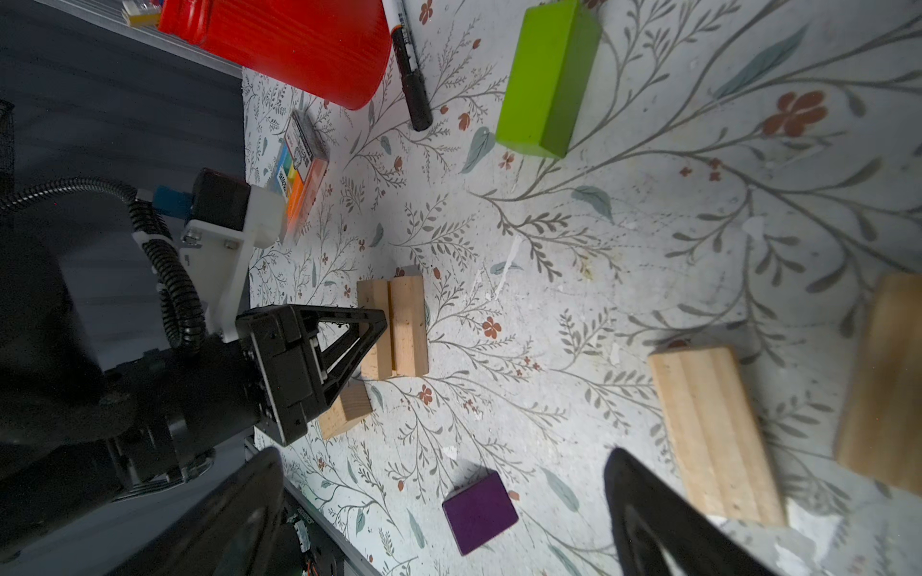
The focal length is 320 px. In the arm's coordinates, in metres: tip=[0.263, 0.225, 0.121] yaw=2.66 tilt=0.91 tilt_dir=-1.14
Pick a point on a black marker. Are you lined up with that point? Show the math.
Black marker: at (408, 65)
Going straight down, the gripper lands at: (590, 386)
Gap right in the picture: about -0.126 m
Gap up in the picture: about 0.214 m
Picture right, in the arm's axes = (cos(yaw), sin(yaw)) = (cos(2.66), sin(2.66)) = (-0.886, 0.463)
Picture up, in the arm's axes = (-sin(yaw), cos(yaw)) = (-0.463, -0.886)
Move = gap right * picture right + gap up * picture up = -0.126 * (-0.886, 0.463) + 0.214 * (-0.463, -0.886) = (0.013, -0.248) m
New position = tip + move = (0.263, 0.225) + (0.013, -0.248) = (0.276, -0.023) m
Distance to move = sqrt(0.013^2 + (-0.248)^2) = 0.248 m
Lined up (within 0.02 m)? 0.248 >= 0.02, so no
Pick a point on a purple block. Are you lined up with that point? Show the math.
Purple block: at (479, 511)
Going straight down, the gripper lands at: (590, 386)
Gap right in the picture: about -0.065 m
Gap up in the picture: about -0.085 m
Picture right, in the arm's axes = (cos(yaw), sin(yaw)) = (cos(2.66), sin(2.66)) = (-0.886, 0.463)
Picture up, in the arm's axes = (-sin(yaw), cos(yaw)) = (-0.463, -0.886)
Move = gap right * picture right + gap up * picture up = -0.065 * (-0.886, 0.463) + (-0.085) * (-0.463, -0.886) = (0.097, 0.045) m
New position = tip + move = (0.263, 0.225) + (0.097, 0.045) = (0.360, 0.270) m
Distance to move = sqrt(0.097^2 + 0.045^2) = 0.107 m
Lined up (within 0.02 m)? 0.107 >= 0.02, so no
